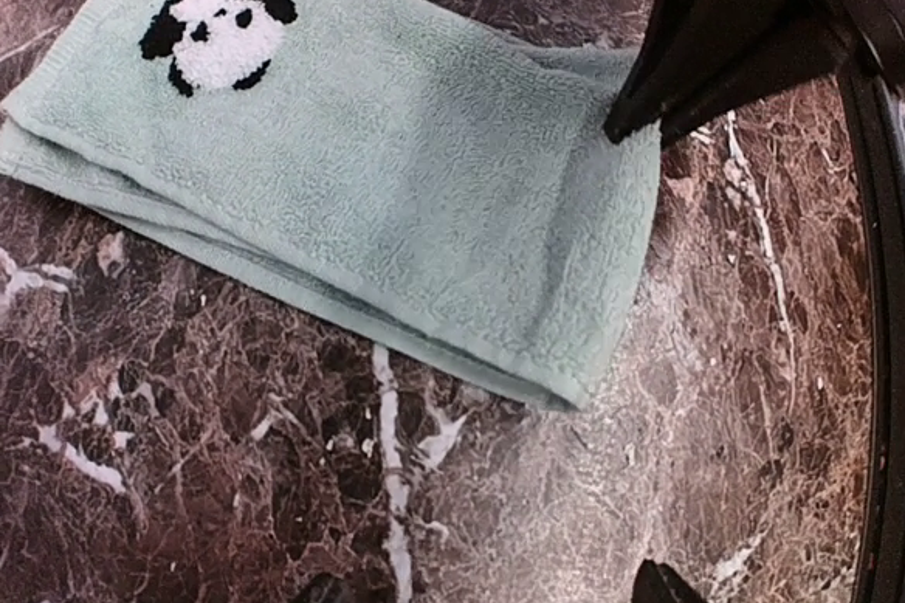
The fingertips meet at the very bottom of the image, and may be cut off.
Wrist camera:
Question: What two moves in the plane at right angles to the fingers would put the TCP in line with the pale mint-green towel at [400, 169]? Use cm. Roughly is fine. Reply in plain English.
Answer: To face the pale mint-green towel head-on, the hand should translate 3 centimetres to the left and 6 centimetres up.

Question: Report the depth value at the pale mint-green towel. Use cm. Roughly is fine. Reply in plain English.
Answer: The depth of the pale mint-green towel is 17 centimetres.

